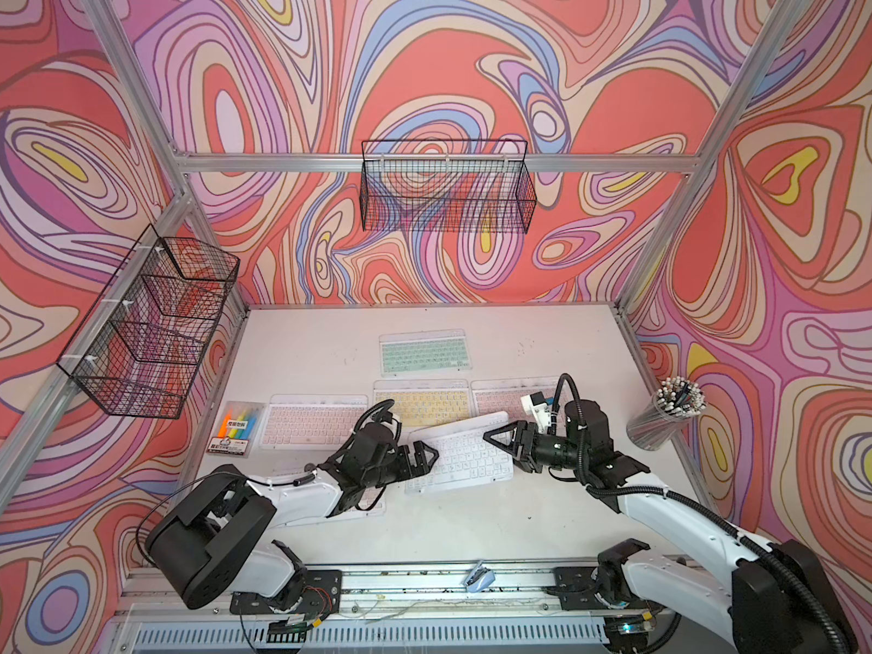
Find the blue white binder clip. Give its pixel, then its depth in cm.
(482, 577), 75.1 cm
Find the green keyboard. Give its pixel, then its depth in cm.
(410, 352), 111.7 cm
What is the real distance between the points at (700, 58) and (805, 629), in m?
0.939
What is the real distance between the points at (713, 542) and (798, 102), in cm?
75.6
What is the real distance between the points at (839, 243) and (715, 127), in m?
0.377
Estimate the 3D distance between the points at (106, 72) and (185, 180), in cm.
22.6
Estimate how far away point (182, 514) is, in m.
0.457
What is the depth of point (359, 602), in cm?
74.3
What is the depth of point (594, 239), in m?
1.094
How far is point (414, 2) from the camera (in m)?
0.719
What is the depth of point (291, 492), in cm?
53.2
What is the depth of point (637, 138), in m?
0.895
